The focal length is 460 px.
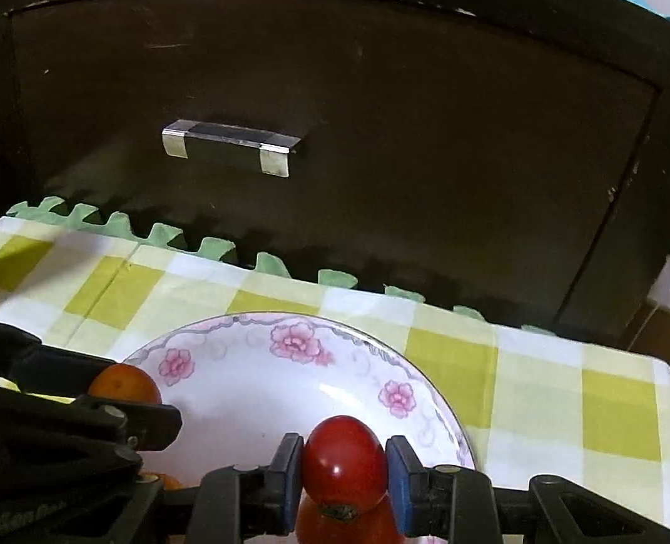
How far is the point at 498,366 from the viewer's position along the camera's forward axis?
260mm

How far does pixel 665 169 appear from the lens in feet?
0.655

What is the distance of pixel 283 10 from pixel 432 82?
0.091 meters

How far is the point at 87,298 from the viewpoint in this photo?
28.8 cm

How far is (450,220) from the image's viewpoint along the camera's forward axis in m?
0.271

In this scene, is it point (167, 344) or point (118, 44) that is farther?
point (118, 44)

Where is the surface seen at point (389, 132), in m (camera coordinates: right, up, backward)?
(0.030, 0.079, -0.253)

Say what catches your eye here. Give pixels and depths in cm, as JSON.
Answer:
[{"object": "metal handle", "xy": [228, 145], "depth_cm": 27.2}, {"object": "dark wooden cabinet", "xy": [400, 123], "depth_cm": 24.8}, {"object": "red tomato", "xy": [345, 464], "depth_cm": 12.6}]

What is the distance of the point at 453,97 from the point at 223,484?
21.5 cm

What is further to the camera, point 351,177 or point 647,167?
point 351,177

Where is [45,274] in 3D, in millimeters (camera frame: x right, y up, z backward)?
(-217, 5, -303)

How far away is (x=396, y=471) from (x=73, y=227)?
341 millimetres

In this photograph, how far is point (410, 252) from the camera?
0.294 meters

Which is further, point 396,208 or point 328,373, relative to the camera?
point 396,208

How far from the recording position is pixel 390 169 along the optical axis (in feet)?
0.873

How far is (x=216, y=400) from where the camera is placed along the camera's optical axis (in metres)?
0.226

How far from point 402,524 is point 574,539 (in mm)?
48

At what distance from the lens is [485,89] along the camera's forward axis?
8.67 inches
